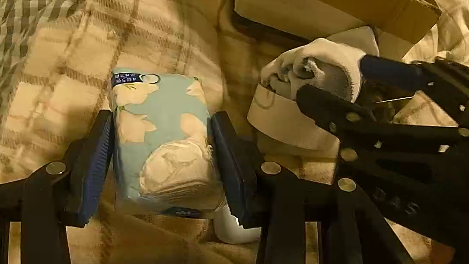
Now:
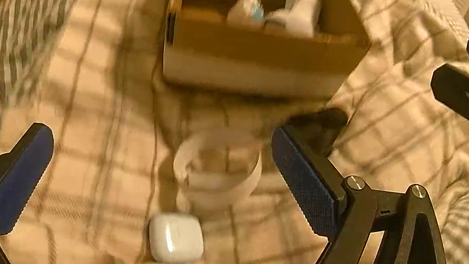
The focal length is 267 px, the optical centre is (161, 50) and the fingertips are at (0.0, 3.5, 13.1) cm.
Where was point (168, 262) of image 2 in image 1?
[236, 243]
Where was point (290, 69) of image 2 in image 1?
[368, 23]
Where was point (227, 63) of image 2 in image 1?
[310, 3]
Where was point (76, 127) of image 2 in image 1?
[134, 55]
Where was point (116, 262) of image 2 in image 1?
[189, 250]
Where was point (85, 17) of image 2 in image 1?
out of view
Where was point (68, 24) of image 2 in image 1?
out of view
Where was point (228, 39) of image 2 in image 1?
out of view
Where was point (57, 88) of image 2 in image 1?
[113, 5]
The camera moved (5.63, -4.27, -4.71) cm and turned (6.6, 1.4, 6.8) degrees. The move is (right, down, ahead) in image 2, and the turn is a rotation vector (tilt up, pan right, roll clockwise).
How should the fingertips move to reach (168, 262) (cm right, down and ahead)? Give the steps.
In image 1: (236, 243)
Lens distortion: too large to triangulate
Depth by eye ≈ 16.8 cm
Right of the camera ≈ 0.6 cm
Down from the camera ≈ 17.4 cm
From the fingertips = (right, down, depth) − fingertips = (0.6, 17.4, 16.8) − (0.0, 3.5, 13.1) = (0.6, 13.9, 3.7) cm
Would the fingertips close on that exact spot? no
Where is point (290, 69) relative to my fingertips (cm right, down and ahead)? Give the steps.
In image 1: (368, 23)
Lens distortion: too large to triangulate
Depth by eye ≈ 24.1 cm
Right of the camera ≈ 12.7 cm
Down from the camera ≈ 1.8 cm
From the fingertips = (right, down, depth) − fingertips = (12.7, 1.8, 24.1) − (0.0, 3.5, 13.1) = (12.7, -1.7, 11.0) cm
Would the fingertips close on that exact spot? no
